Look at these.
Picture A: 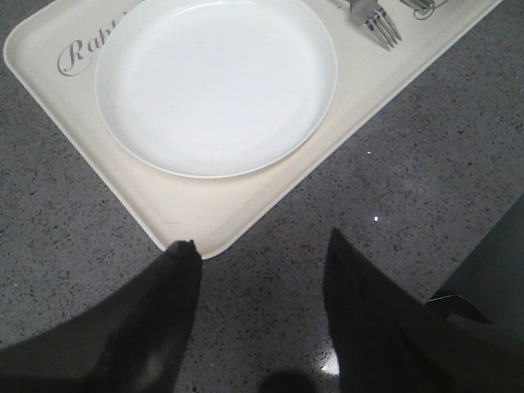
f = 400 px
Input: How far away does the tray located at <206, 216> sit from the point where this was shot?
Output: 11.1 in
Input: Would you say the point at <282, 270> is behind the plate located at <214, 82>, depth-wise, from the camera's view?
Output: No
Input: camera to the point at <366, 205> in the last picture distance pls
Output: 11.1 in
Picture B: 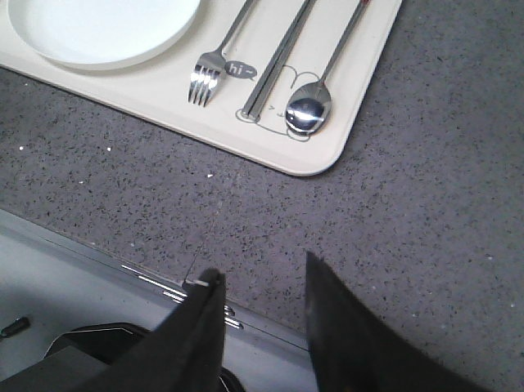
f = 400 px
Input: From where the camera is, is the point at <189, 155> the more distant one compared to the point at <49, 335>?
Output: No
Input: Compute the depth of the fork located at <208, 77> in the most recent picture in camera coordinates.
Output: 13.7 in
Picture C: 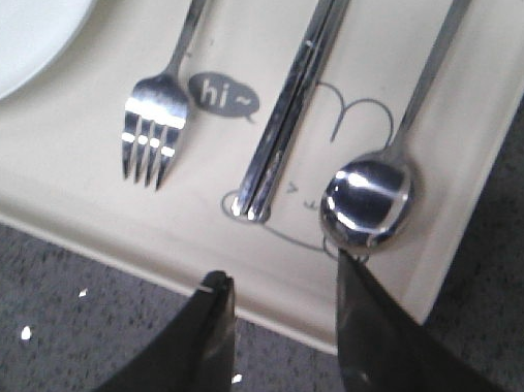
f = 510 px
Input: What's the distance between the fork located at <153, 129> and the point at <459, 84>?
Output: 5.0 in
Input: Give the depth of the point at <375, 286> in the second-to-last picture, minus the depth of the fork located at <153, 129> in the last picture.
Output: 3.2 in
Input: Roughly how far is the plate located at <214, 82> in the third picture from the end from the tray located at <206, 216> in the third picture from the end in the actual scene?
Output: 4.4 in
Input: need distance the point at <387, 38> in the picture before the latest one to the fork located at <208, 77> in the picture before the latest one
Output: 6.8 in
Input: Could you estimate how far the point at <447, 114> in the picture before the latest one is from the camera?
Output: 13.6 in
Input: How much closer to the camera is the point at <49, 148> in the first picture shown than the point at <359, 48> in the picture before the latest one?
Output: 2.5 in
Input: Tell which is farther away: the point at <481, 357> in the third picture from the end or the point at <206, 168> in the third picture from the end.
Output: The point at <206, 168> in the third picture from the end
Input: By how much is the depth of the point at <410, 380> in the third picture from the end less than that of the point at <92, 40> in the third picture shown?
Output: 5.9 in
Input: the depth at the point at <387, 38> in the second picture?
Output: 15.0 in
